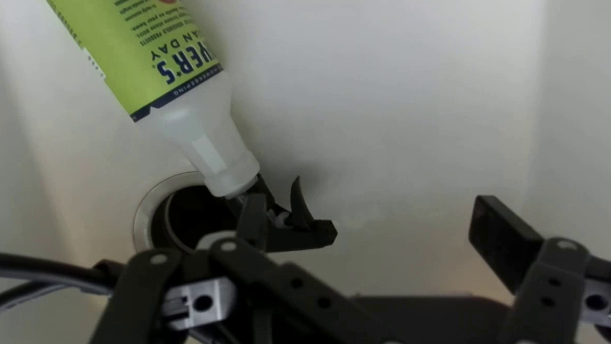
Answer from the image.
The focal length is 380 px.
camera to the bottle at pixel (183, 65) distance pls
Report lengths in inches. 8.7 inches
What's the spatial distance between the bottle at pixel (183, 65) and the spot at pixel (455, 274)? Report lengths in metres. 0.293 metres
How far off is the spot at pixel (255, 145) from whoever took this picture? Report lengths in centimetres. 30.4 centimetres
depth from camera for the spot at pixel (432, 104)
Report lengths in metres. 0.305 metres
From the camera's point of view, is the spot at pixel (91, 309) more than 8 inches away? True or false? true
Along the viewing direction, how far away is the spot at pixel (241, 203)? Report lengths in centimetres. 26.5 centimetres
